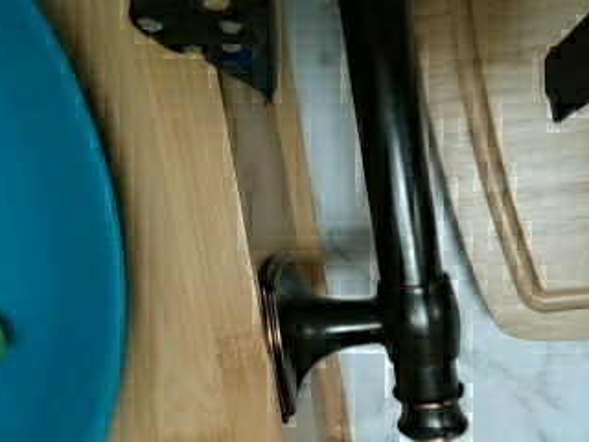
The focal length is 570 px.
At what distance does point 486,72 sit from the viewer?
0.796ft

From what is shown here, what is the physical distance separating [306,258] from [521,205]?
9.8cm

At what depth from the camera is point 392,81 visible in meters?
0.181

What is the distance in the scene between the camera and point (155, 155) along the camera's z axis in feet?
0.502

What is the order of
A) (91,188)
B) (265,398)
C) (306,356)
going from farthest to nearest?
1. (306,356)
2. (265,398)
3. (91,188)

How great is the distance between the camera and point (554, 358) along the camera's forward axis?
0.272 m

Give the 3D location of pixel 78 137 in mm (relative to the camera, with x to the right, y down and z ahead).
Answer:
(-51, -20, 135)

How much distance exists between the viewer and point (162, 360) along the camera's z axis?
162 mm

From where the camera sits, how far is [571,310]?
0.824 ft

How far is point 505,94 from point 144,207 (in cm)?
16.5

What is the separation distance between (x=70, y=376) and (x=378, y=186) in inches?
4.24

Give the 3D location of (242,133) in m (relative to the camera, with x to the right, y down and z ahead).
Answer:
(-0.016, -0.026, 0.169)

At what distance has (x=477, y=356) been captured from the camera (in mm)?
278

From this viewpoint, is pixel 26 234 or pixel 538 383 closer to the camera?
pixel 26 234

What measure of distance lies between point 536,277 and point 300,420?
4.99 inches

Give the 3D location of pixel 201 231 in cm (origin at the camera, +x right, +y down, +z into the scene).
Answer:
(-2.5, 0.3, 15.5)

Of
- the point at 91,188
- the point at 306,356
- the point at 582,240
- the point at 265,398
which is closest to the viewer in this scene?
the point at 91,188

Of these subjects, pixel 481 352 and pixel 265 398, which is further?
pixel 481 352

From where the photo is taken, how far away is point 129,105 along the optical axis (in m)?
0.152

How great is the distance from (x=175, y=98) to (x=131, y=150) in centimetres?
1.9

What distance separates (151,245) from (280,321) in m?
0.049

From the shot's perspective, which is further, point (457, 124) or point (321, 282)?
point (321, 282)

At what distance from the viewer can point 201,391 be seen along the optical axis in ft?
0.532
